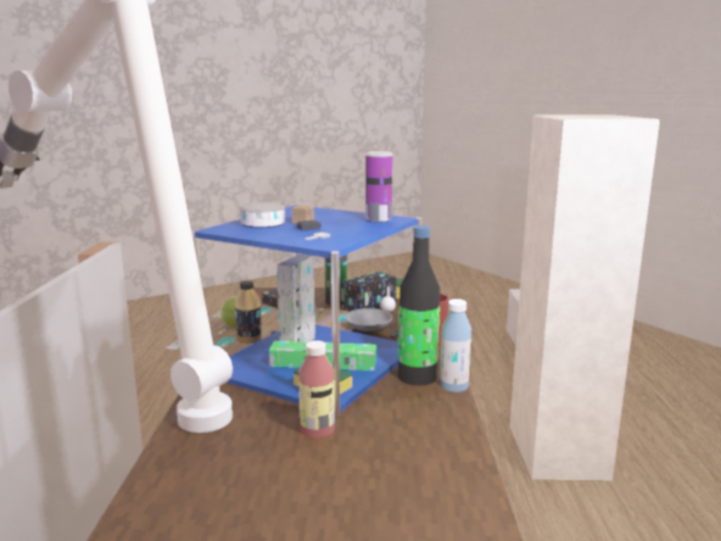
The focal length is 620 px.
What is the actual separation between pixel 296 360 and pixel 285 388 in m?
0.091

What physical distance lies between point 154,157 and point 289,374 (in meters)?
0.490

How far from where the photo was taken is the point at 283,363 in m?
1.236

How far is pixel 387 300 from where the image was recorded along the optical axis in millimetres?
1570

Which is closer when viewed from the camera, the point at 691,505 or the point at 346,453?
the point at 346,453

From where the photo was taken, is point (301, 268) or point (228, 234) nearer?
point (228, 234)

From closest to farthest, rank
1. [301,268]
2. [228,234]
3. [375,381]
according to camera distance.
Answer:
[228,234]
[375,381]
[301,268]

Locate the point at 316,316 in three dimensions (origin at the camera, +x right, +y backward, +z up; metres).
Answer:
(-0.111, -1.554, -0.114)

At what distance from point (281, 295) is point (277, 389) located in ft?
0.711

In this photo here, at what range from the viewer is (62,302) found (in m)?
1.432

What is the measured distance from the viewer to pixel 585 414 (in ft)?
7.477

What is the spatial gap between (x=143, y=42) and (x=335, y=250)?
0.424m

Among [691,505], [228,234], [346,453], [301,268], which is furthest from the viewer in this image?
[691,505]

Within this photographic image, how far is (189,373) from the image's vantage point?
99.7 centimetres

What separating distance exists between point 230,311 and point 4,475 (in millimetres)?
548

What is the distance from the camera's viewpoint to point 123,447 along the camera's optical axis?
5.901 feet

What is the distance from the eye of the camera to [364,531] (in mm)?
795

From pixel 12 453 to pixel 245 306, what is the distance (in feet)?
1.774

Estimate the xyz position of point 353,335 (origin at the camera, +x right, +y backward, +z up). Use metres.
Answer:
(-0.015, -1.401, -0.147)

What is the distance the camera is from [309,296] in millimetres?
1339

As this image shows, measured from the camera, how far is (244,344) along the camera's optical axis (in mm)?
1380

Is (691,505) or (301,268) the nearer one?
(301,268)

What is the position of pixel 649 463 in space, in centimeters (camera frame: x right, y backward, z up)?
(113.7, -246.8, -76.0)
